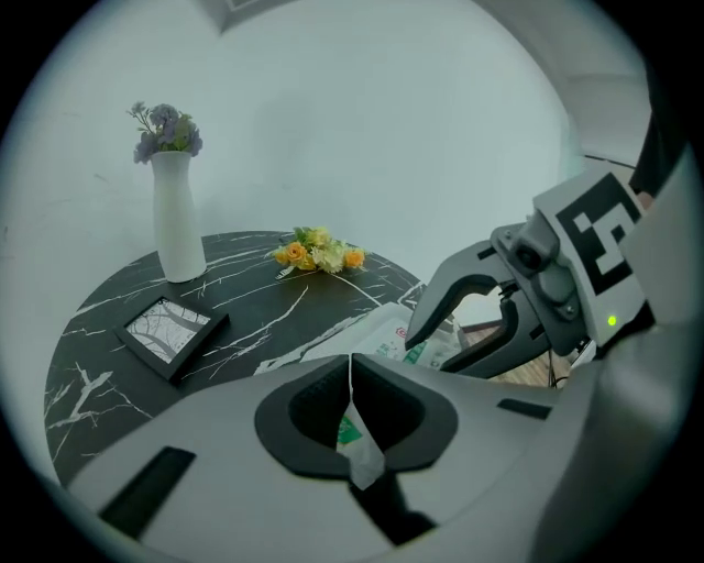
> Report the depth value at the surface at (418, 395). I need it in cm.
5.4
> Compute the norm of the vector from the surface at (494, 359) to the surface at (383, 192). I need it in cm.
67.0
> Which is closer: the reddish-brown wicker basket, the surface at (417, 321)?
Not visible
